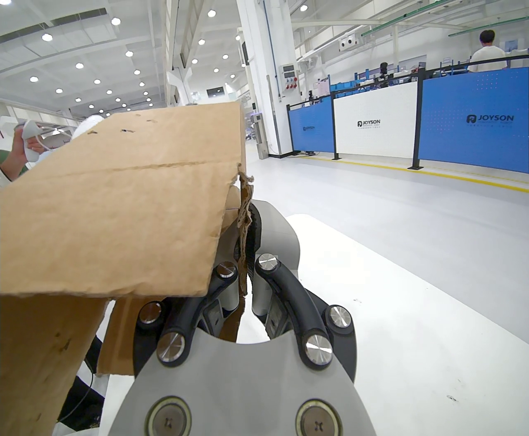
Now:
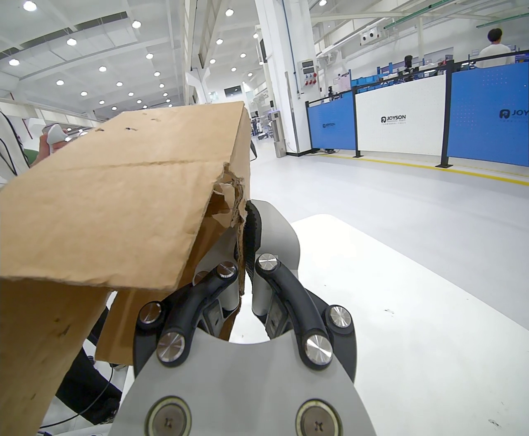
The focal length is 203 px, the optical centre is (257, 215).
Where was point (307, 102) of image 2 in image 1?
[288, 105]
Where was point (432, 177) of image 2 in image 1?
[404, 178]
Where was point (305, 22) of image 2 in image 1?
[286, 27]
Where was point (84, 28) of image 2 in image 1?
[61, 23]
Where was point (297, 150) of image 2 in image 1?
[279, 152]
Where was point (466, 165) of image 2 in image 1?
[436, 167]
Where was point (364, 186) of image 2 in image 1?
[343, 187]
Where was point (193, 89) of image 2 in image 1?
[174, 89]
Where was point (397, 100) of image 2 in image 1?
[373, 105]
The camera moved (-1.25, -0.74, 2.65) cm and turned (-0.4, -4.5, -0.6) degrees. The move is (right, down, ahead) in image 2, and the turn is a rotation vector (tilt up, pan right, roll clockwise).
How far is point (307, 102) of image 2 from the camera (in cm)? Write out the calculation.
Match in image 1: (288, 105)
Lens distortion: small
Without the rotation = (288, 105) rotated by (0.4, 4.5, 0.6) degrees = (306, 102)
Disparity in x = 306 - 307 = -1 px, too small to triangulate
Depth by eye: about 375.0 cm
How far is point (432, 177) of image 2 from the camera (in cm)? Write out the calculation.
Match in image 1: (404, 178)
Lens distortion: too large to triangulate
Depth by eye: about 213.5 cm
